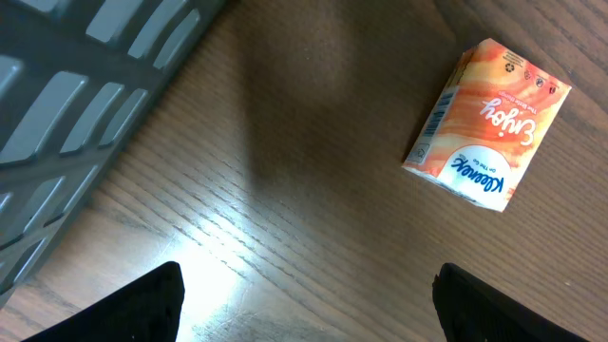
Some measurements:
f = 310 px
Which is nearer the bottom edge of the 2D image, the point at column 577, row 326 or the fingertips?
The point at column 577, row 326
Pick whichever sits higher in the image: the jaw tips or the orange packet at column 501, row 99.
The orange packet at column 501, row 99
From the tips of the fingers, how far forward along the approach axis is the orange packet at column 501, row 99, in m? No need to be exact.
0.08 m
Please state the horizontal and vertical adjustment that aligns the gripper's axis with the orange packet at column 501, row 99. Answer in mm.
Right by 98 mm and up by 37 mm
